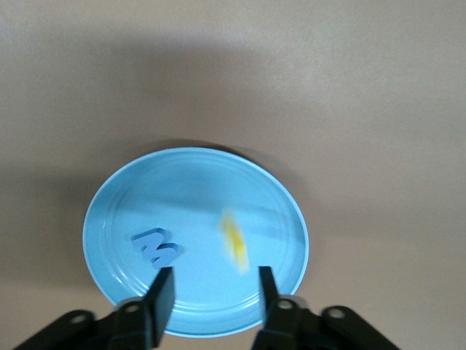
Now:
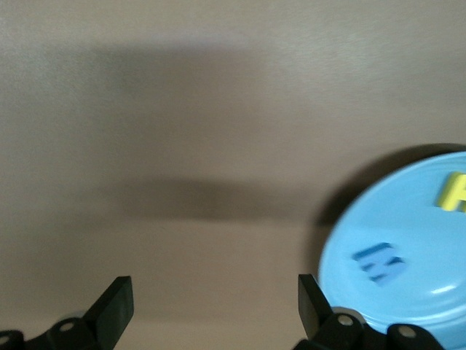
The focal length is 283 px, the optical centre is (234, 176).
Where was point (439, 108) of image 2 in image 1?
[190, 106]
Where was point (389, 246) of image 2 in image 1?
[161, 231]
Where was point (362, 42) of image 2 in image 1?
[112, 35]
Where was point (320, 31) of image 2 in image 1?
[71, 19]
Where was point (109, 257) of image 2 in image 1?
out of view
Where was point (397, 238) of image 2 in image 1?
[168, 225]
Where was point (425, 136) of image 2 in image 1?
[182, 131]
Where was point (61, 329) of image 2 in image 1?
on the gripper
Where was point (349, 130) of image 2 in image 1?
[112, 117]
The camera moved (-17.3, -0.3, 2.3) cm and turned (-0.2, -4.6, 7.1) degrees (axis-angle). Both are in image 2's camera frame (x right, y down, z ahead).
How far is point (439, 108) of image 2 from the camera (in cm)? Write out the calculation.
Same point in image 1: (190, 106)
Lens distortion: small
Without the rotation = (190, 106) rotated by (0.2, 4.6, -7.1) degrees = (205, 110)
Disparity in x = 205 - 439 = -234 px
Pixels from centre = 205 - 234 = -29 px
Depth = (focal length * move right - pixels from centre * move ahead) / disparity = (283 * (-17.3) - (-29) * 2.3) / (-234) = (-4895.9 - (-66.7)) / (-234) = -4829.2 / (-234) = 20.6 cm
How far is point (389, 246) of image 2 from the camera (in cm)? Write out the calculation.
Same point in image 1: (161, 231)
Lens distortion: small
Without the rotation = (161, 231) rotated by (0.2, 4.6, -7.1) degrees = (192, 236)
Disparity in x = 192 - 389 = -197 px
Pixels from centre = 192 - 234 = -42 px
Depth = (focal length * move right - pixels from centre * move ahead) / disparity = (283 * (-17.3) - (-42) * 2.3) / (-197) = (-4895.9 - (-96.6)) / (-197) = -4799.3 / (-197) = 24.4 cm
